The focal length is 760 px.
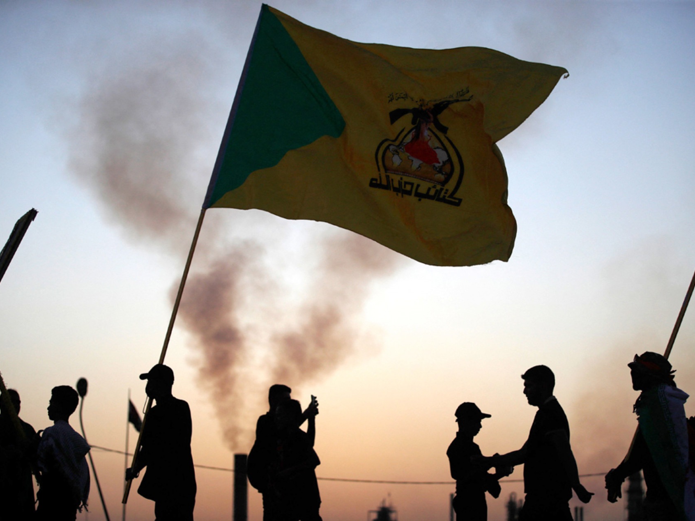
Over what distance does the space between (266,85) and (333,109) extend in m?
0.79

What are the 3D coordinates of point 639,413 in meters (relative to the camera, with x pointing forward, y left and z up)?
(6.06, -2.33, -1.22)

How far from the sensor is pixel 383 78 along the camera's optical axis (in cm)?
869

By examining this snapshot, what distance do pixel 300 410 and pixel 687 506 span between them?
3170mm

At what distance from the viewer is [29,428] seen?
732 centimetres

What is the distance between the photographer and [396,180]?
8254mm

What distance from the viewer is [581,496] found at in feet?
18.0

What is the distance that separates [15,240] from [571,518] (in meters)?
5.42

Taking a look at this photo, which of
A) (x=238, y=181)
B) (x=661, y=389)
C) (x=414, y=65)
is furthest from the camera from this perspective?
(x=414, y=65)

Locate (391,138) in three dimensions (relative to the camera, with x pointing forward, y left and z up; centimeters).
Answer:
(846, -49, 137)

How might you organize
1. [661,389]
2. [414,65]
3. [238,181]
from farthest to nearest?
[414,65]
[238,181]
[661,389]

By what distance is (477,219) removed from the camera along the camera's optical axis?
842 cm

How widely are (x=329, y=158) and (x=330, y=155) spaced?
0.05 metres

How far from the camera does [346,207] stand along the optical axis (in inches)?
315

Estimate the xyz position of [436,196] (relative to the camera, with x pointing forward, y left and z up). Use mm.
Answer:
(8359, -988, 714)

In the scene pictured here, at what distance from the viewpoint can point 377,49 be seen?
8862 millimetres

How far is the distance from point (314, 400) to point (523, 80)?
15.6 feet

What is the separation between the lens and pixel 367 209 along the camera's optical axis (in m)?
8.08

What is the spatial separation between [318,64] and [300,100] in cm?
50

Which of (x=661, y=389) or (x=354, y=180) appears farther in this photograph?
(x=354, y=180)

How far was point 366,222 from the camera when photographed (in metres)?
7.96

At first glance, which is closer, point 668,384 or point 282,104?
point 668,384

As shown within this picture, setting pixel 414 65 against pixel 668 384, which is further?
pixel 414 65
